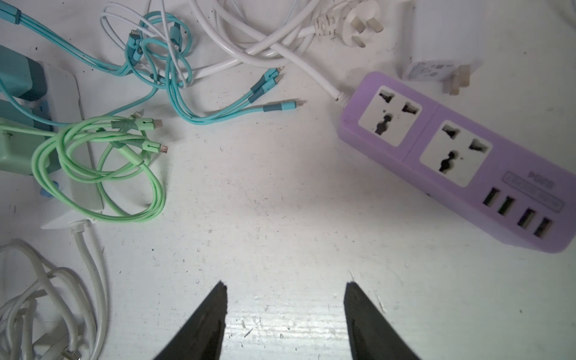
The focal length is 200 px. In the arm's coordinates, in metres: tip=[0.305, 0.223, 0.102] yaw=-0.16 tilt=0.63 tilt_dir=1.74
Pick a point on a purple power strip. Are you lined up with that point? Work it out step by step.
Purple power strip: pixel (467, 162)
Where the gripper would land if lowered vertically: (308, 249)
Error right in the picture ≈ 0.113 m
Error up in the picture ≈ 0.064 m
Picture right, in the arm's axes = (cos(yaw), sin(yaw)) = (cos(-0.16), sin(-0.16)) = (0.987, -0.159)
Picture up, in the arm's axes = (-sin(yaw), cos(yaw)) = (0.159, 0.987)
Move = error right * picture right + error up * picture up = 0.113 * (0.987, -0.159) + 0.064 * (0.159, 0.987) = (0.122, 0.045) m
New position = tip + move = (0.305, 0.223) + (0.122, 0.045) = (0.427, 0.268) m
Distance to move = sqrt(0.122^2 + 0.045^2) = 0.130 m
Lined up (within 0.02 m)? 0.130 >= 0.02, so no
